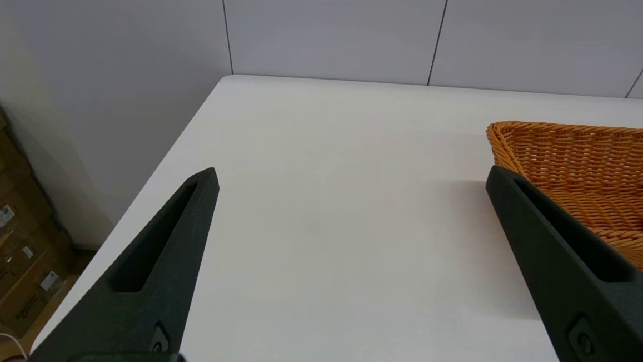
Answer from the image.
- estimated depth of the spot at (x=353, y=288): 34.0 cm
- the spot at (x=353, y=288) to the spot at (x=383, y=45) dist: 52.2 cm
- line length the spot at (x=388, y=209) to the spot at (x=156, y=342): 37.6 cm
- the spot at (x=383, y=45) farther than the spot at (x=388, y=209) by: 27.0 cm
- depth of the spot at (x=156, y=342): 7.4 cm
- depth of the spot at (x=368, y=166): 50.0 cm
- proximity winner the spot at (x=354, y=292) vs the spot at (x=404, y=87): the spot at (x=354, y=292)
- 3D distance between the spot at (x=404, y=87) and the spot at (x=368, y=166): 30.5 cm
